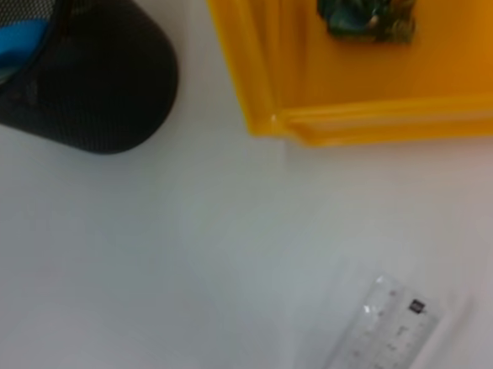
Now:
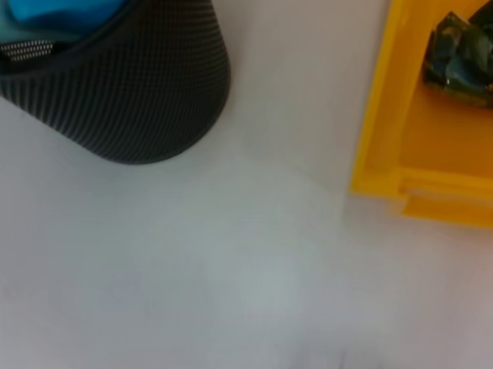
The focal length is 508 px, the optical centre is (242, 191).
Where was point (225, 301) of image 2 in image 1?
[206, 245]
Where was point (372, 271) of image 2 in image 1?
[316, 197]
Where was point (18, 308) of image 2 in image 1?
[55, 281]
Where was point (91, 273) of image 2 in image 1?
[102, 244]
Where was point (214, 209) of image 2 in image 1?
[185, 175]
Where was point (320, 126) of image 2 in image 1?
hidden
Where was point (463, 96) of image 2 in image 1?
[352, 38]
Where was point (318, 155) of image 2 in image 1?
hidden
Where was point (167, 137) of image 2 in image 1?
[131, 125]
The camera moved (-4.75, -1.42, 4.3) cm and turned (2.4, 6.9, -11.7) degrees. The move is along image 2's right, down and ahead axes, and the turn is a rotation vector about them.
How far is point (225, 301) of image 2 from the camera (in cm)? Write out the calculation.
Same point in image 1: (206, 245)
Lens distortion: small
Corrected for the turn = (206, 245) rotated by (-2.4, -6.9, 11.7) degrees = (131, 253)
Disparity in x = 131 − 225 = -94 px
Pixels from centre = 131 − 242 = -111 px
Depth = (focal length × move right − pixels from centre × move ahead) ÷ disparity = (508 × (-4.75) − (-111) × 4.3) ÷ (-94) = (-2413 − (-477.3)) ÷ (-94) = -1935.7 ÷ (-94) = 20.6 cm
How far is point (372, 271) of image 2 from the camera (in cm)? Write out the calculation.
Same point in image 1: (316, 197)
Lens distortion: small
Corrected for the turn = (316, 197) rotated by (-2.4, -6.9, 11.7) degrees = (250, 227)
Disparity in x = 250 − 372 = -122 px
Pixels from centre = 250 − 242 = 8 px
Depth = (focal length × move right − pixels from centre × move ahead) ÷ disparity = (508 × (-4.75) − 8 × 4.3) ÷ (-122) = (-2413 − 34.4) ÷ (-122) = -2447.4 ÷ (-122) = 20.1 cm
